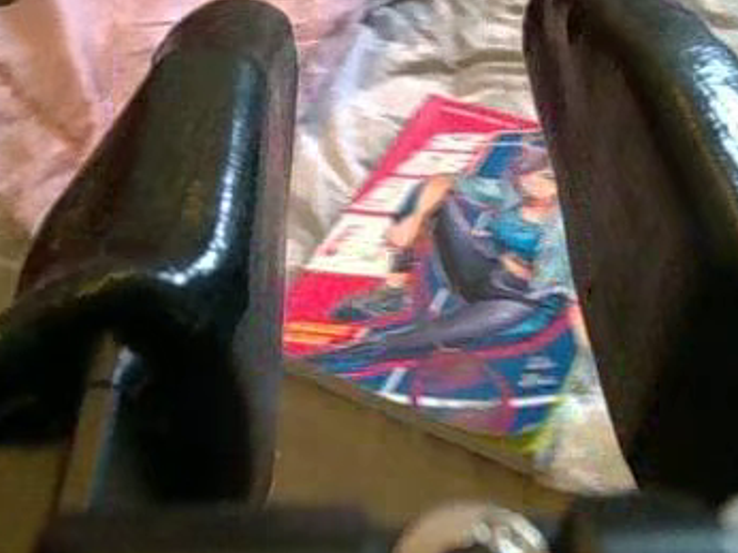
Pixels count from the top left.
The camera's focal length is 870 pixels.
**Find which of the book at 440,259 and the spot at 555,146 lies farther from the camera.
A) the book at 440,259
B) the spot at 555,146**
A

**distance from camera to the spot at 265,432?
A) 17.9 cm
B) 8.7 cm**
B

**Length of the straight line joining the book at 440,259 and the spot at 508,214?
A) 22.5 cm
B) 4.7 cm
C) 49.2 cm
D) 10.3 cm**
B

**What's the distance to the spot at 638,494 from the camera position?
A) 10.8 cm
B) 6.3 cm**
B

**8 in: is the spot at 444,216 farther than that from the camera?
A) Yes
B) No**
A

